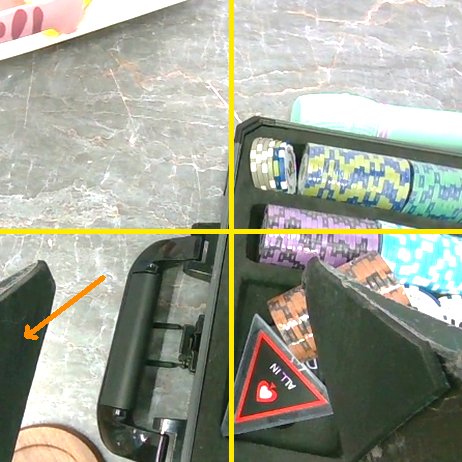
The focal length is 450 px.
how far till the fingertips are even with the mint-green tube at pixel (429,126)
0.191 metres
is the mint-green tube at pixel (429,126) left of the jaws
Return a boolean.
false
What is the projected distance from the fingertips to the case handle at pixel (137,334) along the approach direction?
0.045 metres
